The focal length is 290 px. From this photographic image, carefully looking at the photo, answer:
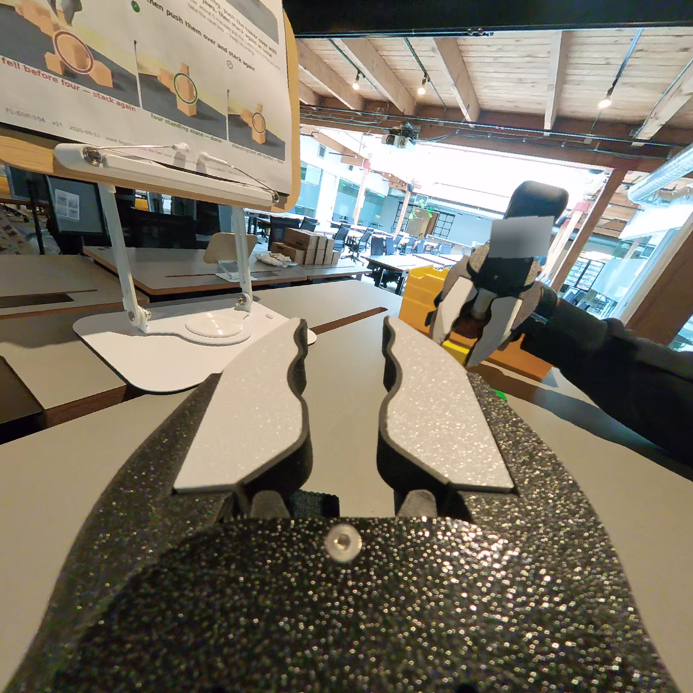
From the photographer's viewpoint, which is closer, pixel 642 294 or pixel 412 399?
pixel 412 399

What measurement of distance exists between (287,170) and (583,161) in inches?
244.98

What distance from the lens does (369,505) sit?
0.642ft

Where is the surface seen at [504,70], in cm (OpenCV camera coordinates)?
(212.9, -371.1, 391.0)

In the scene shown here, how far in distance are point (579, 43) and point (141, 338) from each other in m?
4.99

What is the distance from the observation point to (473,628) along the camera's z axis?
0.135 ft

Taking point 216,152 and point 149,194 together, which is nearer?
point 216,152

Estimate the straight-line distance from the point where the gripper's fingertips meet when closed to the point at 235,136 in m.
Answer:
0.32

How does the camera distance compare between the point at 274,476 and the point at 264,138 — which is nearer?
the point at 274,476

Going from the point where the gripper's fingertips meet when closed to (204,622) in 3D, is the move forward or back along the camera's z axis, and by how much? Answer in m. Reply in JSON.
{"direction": "back", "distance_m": 0.103}

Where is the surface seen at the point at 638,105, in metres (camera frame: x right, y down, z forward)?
(3.852, -3.185, 3.838)

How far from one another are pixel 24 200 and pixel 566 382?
3.62m

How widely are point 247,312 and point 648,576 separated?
458mm

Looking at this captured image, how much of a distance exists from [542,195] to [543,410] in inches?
10.52

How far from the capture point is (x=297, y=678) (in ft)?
0.12

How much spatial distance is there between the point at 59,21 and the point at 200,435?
32.5cm

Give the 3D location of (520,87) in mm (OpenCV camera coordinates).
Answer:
(2516, -3743, 4208)

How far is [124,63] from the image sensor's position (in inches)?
9.30

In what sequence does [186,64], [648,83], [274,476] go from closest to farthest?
[274,476], [186,64], [648,83]

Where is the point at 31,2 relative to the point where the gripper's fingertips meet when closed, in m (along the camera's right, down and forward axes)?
(-0.207, -0.216, 0.047)

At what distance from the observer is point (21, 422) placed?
0.628 ft

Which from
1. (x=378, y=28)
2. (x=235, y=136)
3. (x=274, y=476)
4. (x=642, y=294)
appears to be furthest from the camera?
(x=378, y=28)

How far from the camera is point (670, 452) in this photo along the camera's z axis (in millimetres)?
348

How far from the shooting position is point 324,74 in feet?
16.36

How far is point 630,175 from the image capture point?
477.4cm

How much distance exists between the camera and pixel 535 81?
3.94 meters

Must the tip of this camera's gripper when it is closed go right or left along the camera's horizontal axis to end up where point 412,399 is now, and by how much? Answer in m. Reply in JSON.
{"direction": "right", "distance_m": 0.019}
